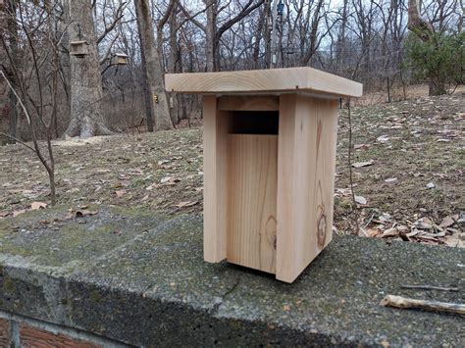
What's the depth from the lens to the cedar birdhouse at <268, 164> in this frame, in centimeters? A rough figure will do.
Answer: Around 68 cm.
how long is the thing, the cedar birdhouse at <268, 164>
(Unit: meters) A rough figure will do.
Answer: I'd guess 0.25 m.
